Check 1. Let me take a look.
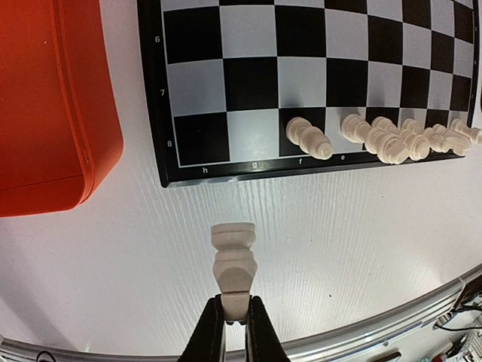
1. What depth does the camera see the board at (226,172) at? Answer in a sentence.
That's 16.5 cm.
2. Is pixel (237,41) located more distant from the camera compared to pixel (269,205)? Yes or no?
no
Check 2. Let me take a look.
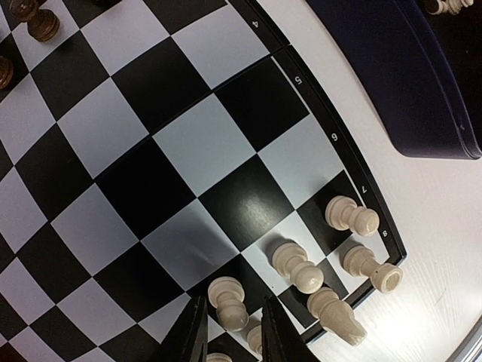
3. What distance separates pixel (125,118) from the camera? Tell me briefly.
About 9.9 cm.
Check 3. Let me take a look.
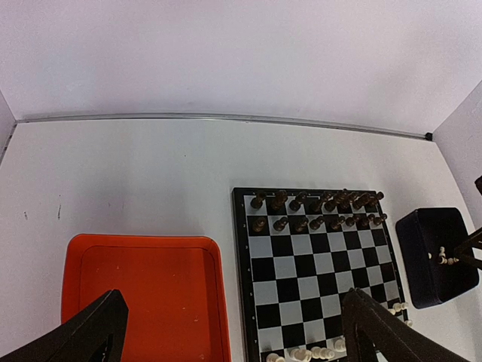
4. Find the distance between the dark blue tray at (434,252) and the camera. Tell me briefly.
Close to 41.5 cm.
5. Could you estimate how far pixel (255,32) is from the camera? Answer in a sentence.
It's about 36.3 cm away.
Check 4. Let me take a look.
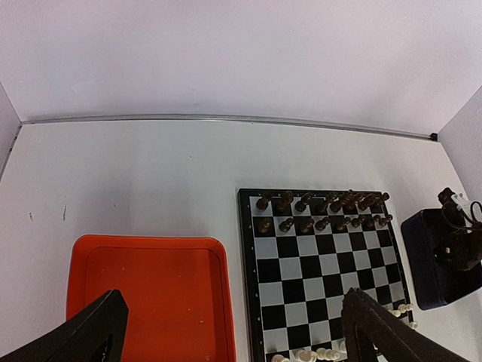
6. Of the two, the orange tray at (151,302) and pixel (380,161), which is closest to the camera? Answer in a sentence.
The orange tray at (151,302) is closer.
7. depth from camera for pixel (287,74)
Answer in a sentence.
That's 43.9 cm.
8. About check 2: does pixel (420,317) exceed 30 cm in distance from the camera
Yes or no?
no
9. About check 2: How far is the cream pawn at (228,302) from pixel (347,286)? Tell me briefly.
Approximately 7.2 cm.
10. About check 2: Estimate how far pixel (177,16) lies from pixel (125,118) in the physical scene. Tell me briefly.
Around 5.1 cm, point to point.
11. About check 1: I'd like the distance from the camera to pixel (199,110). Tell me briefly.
Close to 14.7 cm.
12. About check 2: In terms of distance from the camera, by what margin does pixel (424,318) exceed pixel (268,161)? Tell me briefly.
About 5.2 cm further away.
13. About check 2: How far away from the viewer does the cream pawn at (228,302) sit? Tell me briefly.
Roughly 9.6 cm.
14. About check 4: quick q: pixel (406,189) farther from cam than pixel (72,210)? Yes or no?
yes
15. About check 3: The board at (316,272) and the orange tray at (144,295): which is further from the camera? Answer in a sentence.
The board is further away.
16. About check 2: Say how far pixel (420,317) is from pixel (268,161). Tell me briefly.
Around 20.5 cm, point to point.
